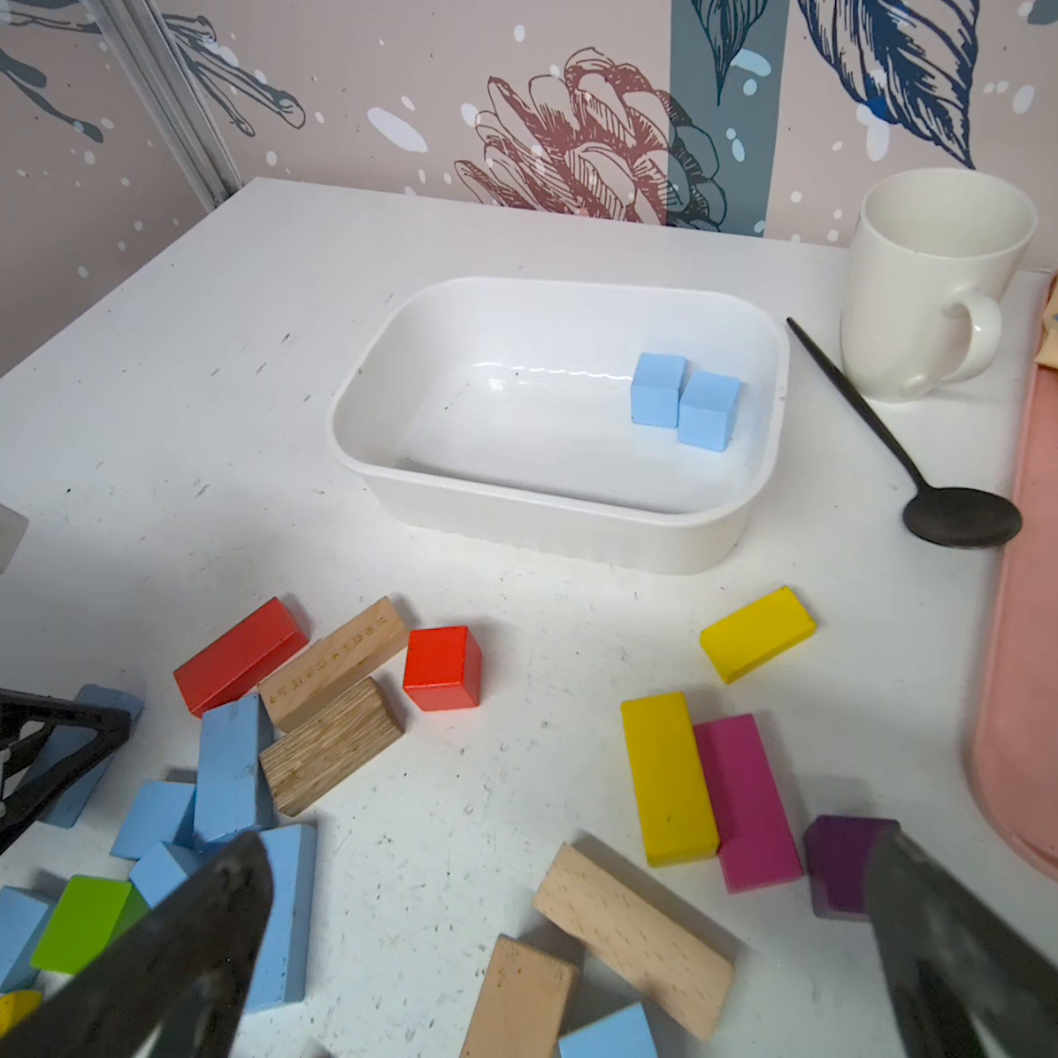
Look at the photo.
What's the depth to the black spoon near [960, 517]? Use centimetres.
30.2 cm.
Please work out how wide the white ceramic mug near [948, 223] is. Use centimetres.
7.6 cm.
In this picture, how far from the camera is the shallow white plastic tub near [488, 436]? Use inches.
15.7 in.
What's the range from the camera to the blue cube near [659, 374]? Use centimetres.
36.7 cm.
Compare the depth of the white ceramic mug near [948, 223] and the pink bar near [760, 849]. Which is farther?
The white ceramic mug.
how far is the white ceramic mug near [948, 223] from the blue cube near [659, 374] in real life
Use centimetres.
17.8 cm.
